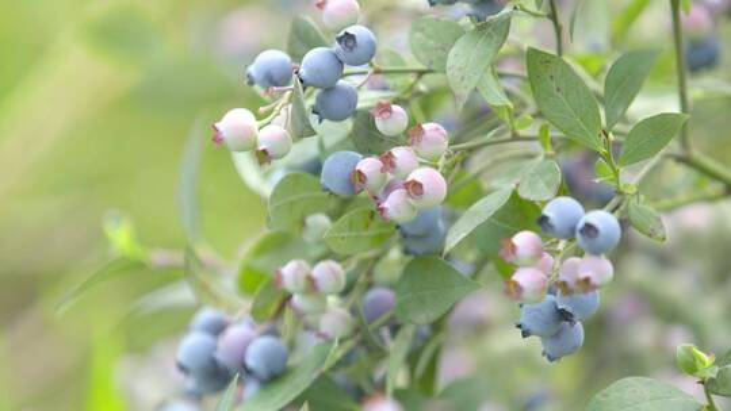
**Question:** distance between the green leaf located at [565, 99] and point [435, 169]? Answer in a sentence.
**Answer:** distance from the green leaf located at [565, 99] to point [435, 169] is roughly 4.3 centimetres

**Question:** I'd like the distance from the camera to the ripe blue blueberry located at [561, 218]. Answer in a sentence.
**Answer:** The ripe blue blueberry located at [561, 218] is at a depth of 48.2 centimetres.

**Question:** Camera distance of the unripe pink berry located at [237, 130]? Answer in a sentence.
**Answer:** The estimated depth of the unripe pink berry located at [237, 130] from the camera is 49.9 centimetres.

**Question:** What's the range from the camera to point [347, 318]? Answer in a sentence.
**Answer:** The camera's distance to point [347, 318] comes out to 56.8 centimetres.

